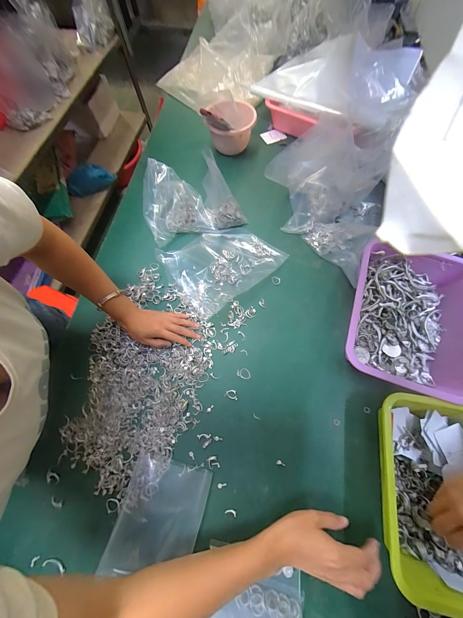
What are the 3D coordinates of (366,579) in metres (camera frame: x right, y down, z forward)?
(0.173, 0.345, 0.283)

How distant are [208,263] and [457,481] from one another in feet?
1.93

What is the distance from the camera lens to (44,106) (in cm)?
96.9

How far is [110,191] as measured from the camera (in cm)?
125.0

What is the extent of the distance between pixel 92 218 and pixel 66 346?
104.9 cm

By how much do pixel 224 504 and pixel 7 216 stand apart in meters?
0.52

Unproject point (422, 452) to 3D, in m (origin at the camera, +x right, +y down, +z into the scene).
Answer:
(0.340, 0.255, 0.396)

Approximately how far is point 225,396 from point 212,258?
327 mm

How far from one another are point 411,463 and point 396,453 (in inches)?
1.30

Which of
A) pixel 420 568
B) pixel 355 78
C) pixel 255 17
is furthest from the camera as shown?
pixel 255 17

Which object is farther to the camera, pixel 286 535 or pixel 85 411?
pixel 85 411

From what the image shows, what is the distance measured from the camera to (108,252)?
21.89 inches

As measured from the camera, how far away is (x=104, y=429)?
16.91 inches

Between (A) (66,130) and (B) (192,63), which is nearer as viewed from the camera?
(B) (192,63)

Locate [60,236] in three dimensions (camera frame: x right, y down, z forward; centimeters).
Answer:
(-27.6, -11.7, 35.7)

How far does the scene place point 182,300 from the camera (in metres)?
0.53

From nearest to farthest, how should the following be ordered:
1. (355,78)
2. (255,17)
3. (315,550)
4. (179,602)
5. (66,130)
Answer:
(179,602), (315,550), (355,78), (255,17), (66,130)

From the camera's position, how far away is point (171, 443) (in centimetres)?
42.4

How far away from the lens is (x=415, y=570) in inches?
12.89

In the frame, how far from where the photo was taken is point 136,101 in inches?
70.88

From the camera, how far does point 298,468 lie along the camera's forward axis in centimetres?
41.3

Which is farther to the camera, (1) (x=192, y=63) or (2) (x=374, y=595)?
(1) (x=192, y=63)

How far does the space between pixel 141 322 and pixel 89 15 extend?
1707mm
